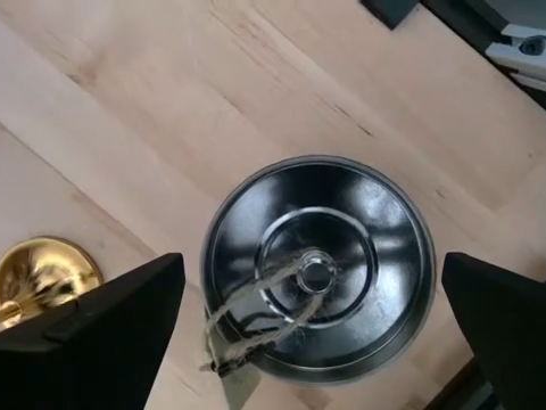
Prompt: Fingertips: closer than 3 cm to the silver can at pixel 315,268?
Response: Yep

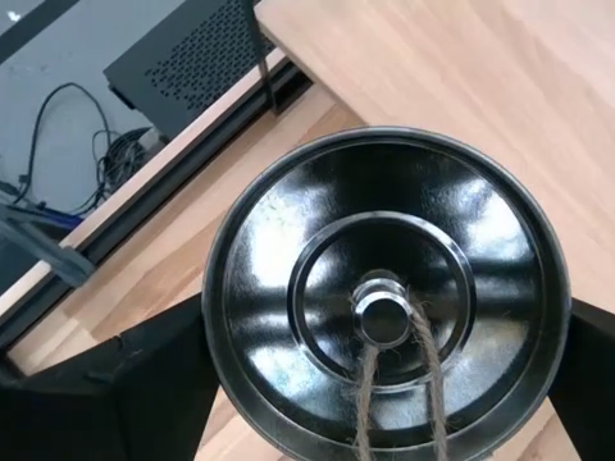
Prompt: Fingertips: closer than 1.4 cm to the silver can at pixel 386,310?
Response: Nope

